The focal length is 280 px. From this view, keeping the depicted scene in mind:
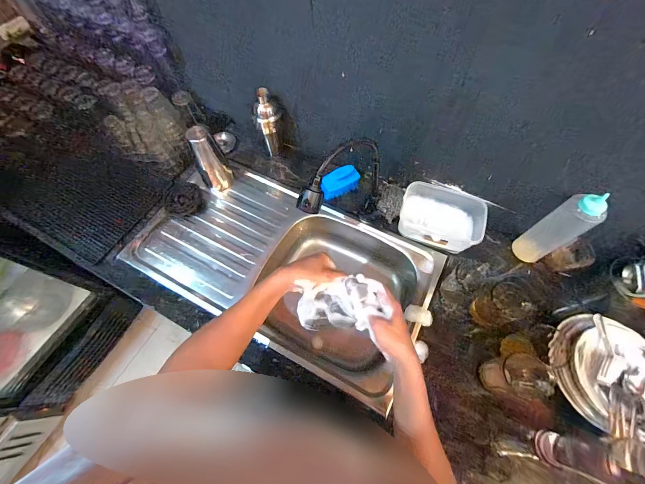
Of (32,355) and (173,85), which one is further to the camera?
(32,355)

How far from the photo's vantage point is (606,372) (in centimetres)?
55.6

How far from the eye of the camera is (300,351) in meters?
0.667

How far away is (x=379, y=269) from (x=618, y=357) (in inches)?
20.53

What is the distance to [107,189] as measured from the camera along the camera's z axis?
823mm

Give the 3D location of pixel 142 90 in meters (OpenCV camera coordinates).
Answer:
(-0.462, -0.388, 0.733)

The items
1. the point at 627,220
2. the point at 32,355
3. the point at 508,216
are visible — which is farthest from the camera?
the point at 32,355

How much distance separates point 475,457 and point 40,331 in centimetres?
152.5

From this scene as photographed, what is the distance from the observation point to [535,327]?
601 mm

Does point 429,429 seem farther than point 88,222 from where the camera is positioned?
No

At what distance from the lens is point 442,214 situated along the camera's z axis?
76.1cm

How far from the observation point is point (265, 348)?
0.637 meters

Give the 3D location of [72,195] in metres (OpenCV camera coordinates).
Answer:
(-0.715, -0.135, 0.816)

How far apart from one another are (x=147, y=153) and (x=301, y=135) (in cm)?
44.4

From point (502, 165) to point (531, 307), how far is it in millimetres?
321

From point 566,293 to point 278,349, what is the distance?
2.332 feet

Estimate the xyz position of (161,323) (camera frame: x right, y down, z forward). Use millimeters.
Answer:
(-855, 433, 1513)

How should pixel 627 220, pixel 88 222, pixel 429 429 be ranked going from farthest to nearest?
1. pixel 88 222
2. pixel 627 220
3. pixel 429 429

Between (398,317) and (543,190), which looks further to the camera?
(543,190)

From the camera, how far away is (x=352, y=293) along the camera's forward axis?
0.469 meters

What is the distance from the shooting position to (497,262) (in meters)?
0.774

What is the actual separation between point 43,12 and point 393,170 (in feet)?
3.692

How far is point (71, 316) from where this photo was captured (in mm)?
1210
